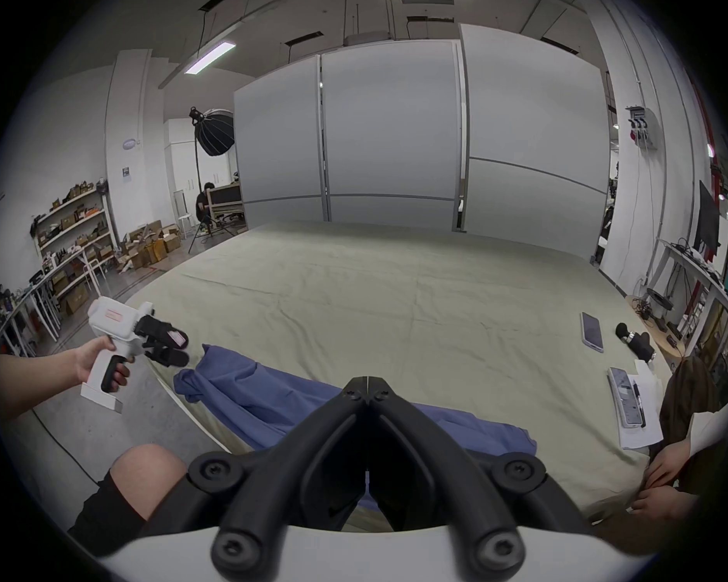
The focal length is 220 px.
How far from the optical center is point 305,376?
368 millimetres

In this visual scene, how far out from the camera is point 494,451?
21.7 cm

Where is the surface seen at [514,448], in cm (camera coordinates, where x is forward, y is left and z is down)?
(21.5, -21.7, 22.8)

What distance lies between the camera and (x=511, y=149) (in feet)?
3.358

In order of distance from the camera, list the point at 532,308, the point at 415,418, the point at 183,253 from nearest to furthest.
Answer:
the point at 415,418
the point at 532,308
the point at 183,253

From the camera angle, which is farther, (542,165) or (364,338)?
(542,165)

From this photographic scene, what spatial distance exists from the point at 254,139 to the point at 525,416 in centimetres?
237.3

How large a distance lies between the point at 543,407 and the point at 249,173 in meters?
2.413

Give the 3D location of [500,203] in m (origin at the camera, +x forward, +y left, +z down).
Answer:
(1.229, -0.922, -0.592)

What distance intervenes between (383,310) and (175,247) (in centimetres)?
415.1

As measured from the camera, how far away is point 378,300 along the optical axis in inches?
21.88

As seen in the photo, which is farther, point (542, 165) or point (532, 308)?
point (542, 165)

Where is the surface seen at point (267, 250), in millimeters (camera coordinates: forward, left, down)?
(895, 421, -174)

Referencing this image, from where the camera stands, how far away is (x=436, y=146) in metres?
1.207

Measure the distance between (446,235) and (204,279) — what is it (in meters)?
1.082

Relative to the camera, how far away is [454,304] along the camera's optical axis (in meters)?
0.530

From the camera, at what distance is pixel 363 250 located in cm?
84.4

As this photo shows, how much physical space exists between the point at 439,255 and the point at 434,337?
442 mm

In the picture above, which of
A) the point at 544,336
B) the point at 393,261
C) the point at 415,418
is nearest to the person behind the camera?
the point at 415,418

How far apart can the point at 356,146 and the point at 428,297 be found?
1346mm

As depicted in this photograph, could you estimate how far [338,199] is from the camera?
1617 millimetres

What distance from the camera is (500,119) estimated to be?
3.102 feet

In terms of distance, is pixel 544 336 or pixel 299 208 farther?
pixel 299 208
